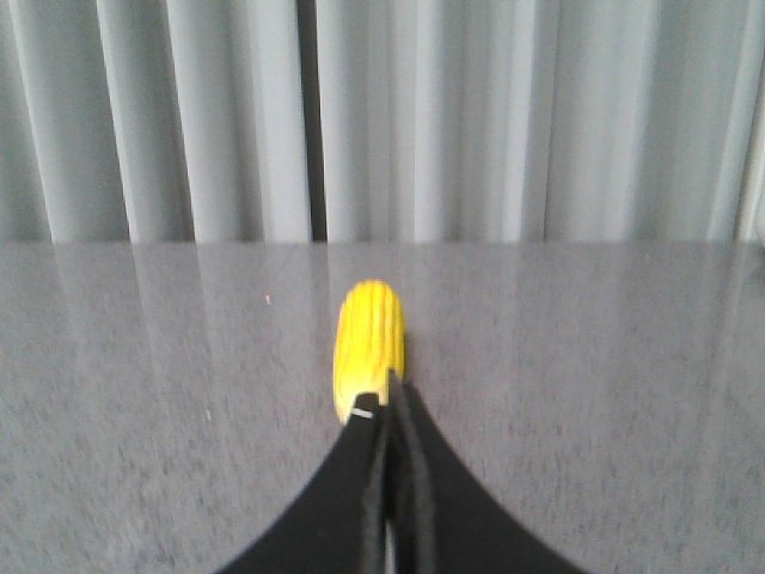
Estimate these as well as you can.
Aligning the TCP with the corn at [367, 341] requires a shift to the left.
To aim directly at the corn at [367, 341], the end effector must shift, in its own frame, down.
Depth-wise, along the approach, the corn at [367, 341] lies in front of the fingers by 244 millimeters.
